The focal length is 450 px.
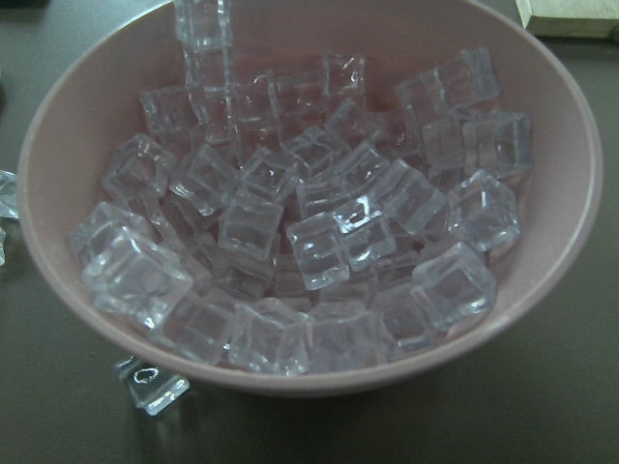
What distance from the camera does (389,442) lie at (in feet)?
0.639

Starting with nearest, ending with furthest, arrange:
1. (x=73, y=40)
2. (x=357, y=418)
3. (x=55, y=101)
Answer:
1. (x=55, y=101)
2. (x=357, y=418)
3. (x=73, y=40)

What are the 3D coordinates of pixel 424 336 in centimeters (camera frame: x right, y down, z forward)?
(3.7, 3.3, 14.7)

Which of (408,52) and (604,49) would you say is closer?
(408,52)

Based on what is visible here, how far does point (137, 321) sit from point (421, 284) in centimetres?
9.4

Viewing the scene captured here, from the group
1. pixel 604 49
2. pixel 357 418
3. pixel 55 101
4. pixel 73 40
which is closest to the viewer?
pixel 55 101

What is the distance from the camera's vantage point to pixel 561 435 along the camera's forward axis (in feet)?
0.639

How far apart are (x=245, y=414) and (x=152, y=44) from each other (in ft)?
0.572

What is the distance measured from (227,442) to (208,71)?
17.4 cm

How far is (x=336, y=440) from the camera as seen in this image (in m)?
0.195

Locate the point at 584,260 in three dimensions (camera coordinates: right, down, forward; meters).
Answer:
(0.148, 0.014, 0.241)

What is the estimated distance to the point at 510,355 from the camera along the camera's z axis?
215mm

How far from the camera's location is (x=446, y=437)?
0.641ft

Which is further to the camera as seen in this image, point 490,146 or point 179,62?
point 179,62

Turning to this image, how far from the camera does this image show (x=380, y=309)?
0.157 m

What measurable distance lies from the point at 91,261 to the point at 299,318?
0.240 ft

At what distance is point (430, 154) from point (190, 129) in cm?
11.7

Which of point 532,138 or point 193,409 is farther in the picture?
point 193,409

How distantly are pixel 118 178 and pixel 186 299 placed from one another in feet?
0.248

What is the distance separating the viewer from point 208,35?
216 mm

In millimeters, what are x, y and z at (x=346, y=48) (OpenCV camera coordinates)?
(19, -94, 228)

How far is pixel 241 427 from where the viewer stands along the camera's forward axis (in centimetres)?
20.0

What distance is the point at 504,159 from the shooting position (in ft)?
0.611
